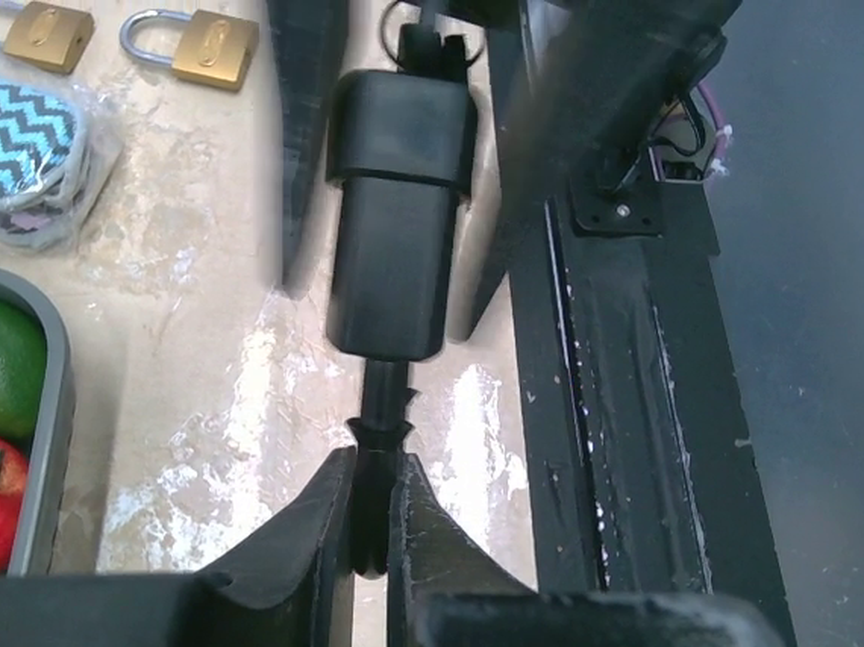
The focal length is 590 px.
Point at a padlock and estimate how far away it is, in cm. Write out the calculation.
Location: (219, 44)
Endpoints: (123, 28), (250, 58)
Apparent size = √((250 - 123)² + (58 - 28)²) = 130 px
Real size ≈ 10.4 cm
Depth = focal length × real size / apparent size = 590 × 10.4 / 130 = 47.2 cm
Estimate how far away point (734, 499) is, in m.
0.370
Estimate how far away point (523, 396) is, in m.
0.394
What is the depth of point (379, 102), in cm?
10.0
